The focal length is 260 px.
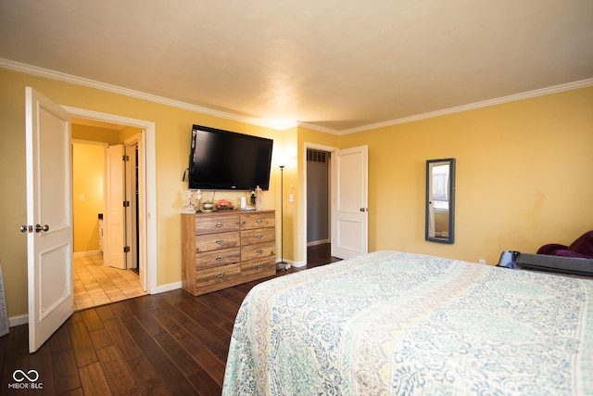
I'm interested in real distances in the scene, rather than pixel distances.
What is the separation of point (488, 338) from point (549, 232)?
326cm

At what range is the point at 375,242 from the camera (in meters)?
4.77

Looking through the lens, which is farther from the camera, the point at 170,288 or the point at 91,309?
the point at 170,288

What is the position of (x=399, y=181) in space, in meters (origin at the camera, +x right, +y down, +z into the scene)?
(1.76, -0.28, 4.45)

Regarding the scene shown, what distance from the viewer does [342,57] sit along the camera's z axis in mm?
2404

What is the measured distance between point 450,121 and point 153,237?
4484 mm

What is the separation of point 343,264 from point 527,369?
3.95 ft

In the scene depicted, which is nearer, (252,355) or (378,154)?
(252,355)

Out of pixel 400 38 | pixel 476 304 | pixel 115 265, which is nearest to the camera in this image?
pixel 476 304

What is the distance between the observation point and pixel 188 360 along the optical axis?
2.03 metres

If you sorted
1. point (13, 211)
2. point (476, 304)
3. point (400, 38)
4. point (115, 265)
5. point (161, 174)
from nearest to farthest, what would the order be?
point (476, 304) → point (400, 38) → point (13, 211) → point (161, 174) → point (115, 265)

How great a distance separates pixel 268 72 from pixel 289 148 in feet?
6.61

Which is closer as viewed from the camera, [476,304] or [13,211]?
[476,304]

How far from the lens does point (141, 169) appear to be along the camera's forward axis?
347 cm

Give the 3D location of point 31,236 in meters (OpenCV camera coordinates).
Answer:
(-2.09, 0.30, 2.06)

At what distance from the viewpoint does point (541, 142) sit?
3186mm

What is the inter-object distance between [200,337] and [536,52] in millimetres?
3936

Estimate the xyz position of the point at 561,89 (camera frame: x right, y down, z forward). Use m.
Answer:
(3.09, -1.26, 3.05)

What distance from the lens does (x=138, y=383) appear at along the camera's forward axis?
1776mm

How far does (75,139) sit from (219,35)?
4.00 m

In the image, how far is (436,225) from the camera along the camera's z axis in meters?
3.99

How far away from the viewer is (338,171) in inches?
201

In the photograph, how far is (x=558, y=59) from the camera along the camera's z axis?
247 centimetres
